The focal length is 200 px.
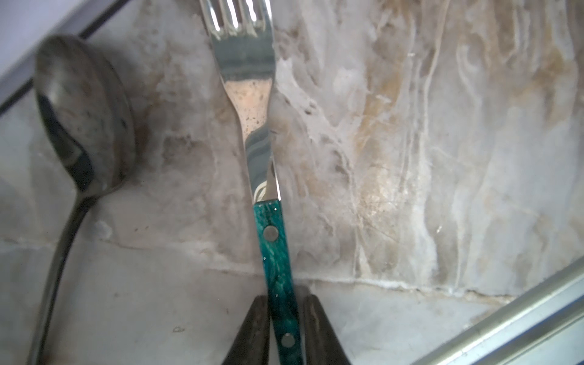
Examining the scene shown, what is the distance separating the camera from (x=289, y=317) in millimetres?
86

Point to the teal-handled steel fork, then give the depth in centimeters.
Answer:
(247, 104), 8.3 centimeters

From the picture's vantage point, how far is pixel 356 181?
9.0 centimetres

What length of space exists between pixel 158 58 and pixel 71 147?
4.4 centimetres

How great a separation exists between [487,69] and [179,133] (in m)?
0.131

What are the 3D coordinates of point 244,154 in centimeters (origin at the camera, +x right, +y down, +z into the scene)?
(-1.9, -1.4, 8.8)

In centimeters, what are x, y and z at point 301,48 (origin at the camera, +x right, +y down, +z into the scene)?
(0.5, -5.4, 8.3)

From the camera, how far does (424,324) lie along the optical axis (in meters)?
0.097

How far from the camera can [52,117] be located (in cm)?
6.6

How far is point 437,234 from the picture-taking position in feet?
0.304

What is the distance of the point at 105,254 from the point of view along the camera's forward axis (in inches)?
3.66

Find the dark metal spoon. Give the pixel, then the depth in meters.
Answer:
[85, 113], 0.069 meters

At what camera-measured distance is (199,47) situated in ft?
0.273

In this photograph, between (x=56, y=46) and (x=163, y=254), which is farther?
(x=163, y=254)

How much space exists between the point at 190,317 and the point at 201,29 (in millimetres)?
118

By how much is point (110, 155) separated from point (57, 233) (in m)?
0.050

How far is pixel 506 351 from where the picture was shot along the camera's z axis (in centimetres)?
9.9

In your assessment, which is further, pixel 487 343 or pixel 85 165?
pixel 487 343
